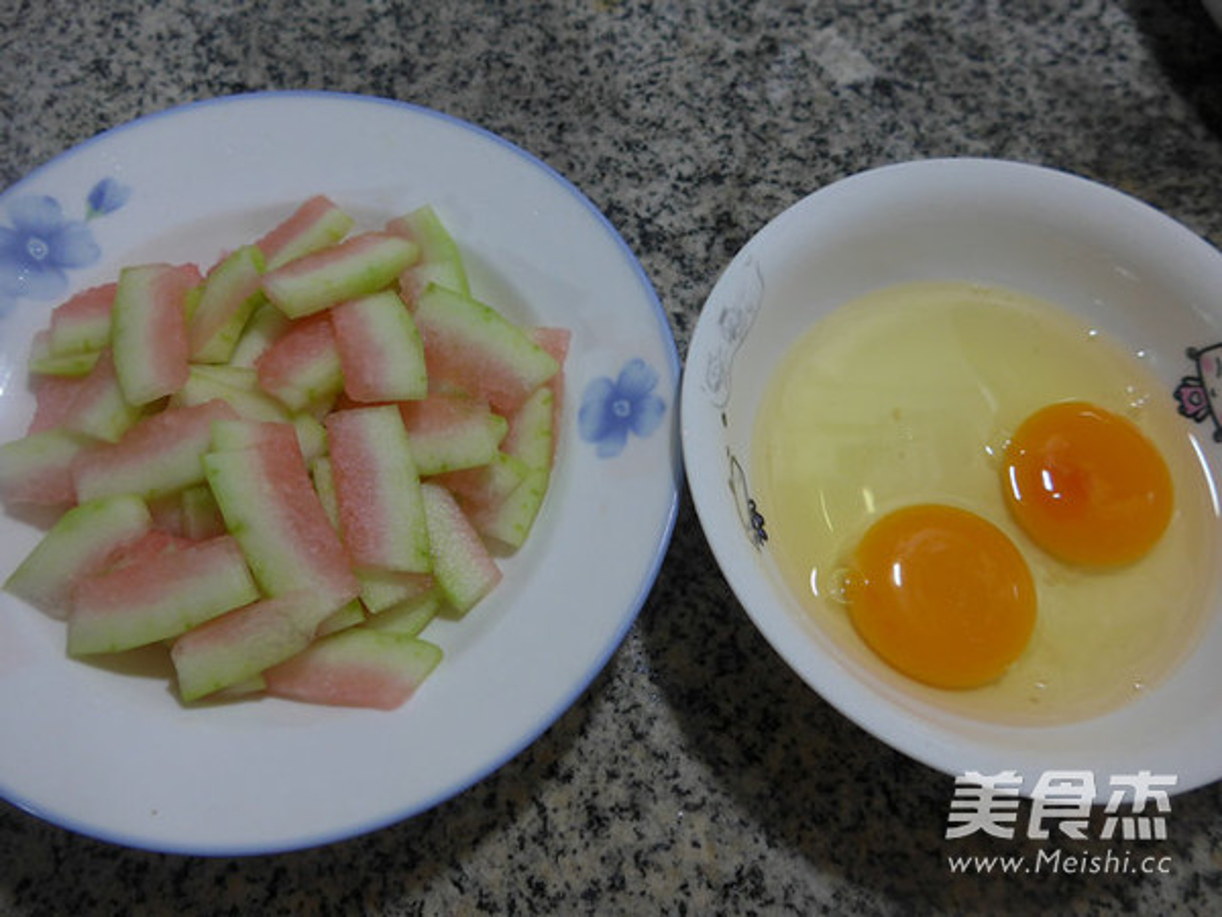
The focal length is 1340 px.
[INFO] the spot at (x=673, y=141) range from camera: 15.1 inches
[INFO] direct distance the pink watermelon flesh seen at (x=157, y=598)–the raw egg seen at (x=941, y=596): 6.7 inches
[INFO] camera range to the pink watermelon flesh seen at (x=157, y=598): 11.0 inches
[INFO] camera range to the raw egg seen at (x=941, y=596): 11.7 inches
[INFO] depth reading for the spot at (x=1056, y=337): 12.9 inches
